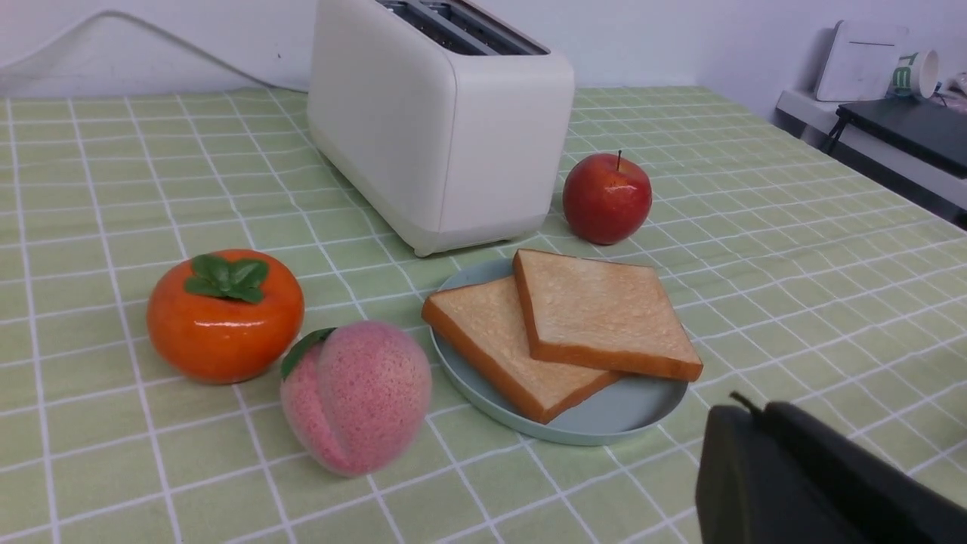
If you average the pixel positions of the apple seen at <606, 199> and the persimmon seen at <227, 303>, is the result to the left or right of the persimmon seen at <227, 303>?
right
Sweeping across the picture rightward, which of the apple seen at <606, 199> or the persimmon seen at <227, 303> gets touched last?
the apple
